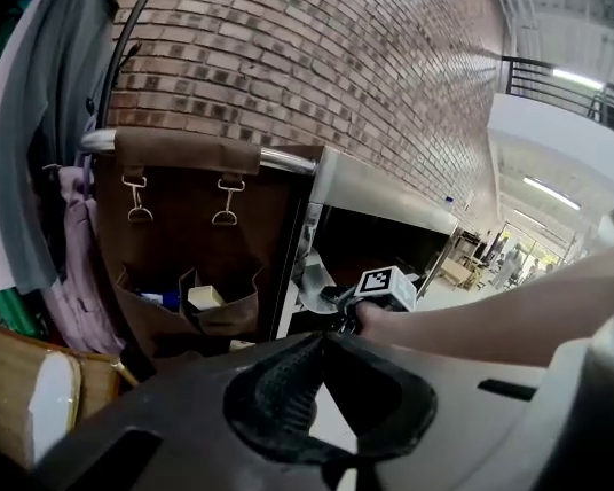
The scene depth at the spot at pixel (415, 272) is 75.0 cm.
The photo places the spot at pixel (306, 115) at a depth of 63.8 cm.
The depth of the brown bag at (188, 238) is 21.2 cm.
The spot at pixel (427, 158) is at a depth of 111.9 cm.
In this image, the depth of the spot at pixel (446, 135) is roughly 109.1 cm.
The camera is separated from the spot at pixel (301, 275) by 30.5 cm.
